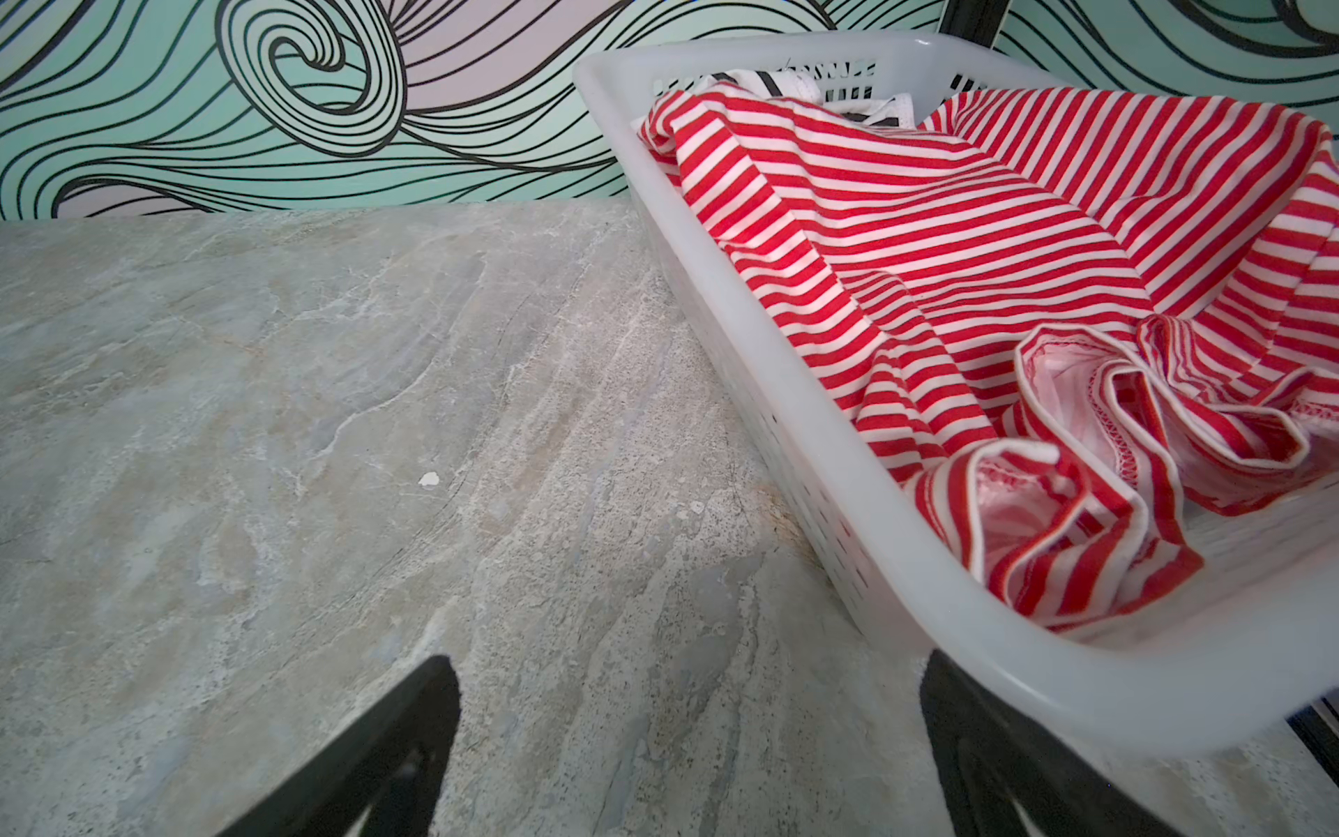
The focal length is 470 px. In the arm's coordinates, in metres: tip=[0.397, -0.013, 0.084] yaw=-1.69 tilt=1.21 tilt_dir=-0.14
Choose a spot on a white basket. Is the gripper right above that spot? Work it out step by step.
White basket: at (1160, 689)
Where the gripper would land: (664, 754)
Offset right in the image ≈ 0.080 m
Offset up in the image ≈ -0.005 m (measured in the arm's xy plane; from this camera angle, the point appears above the landing spot)
Image right, in the arm's axes = (cos(yaw), sin(yaw)) = (cos(-1.69), sin(-1.69)) = (-0.119, -0.993)
Image up, in the arm's axes = (-sin(yaw), cos(yaw)) = (0.993, -0.119)
Move = offset right × image right + offset up × image up = 0.080 × (-0.119, -0.993) + (-0.005) × (0.993, -0.119) = (-0.014, -0.079) m
New position = tip + move = (0.397, -0.013) + (-0.014, -0.079) = (0.383, -0.092) m
Distance to move = √((-0.014)² + (-0.079)²) = 0.080 m
Lined up (within 0.02 m)? 0.080 ≥ 0.02, so no
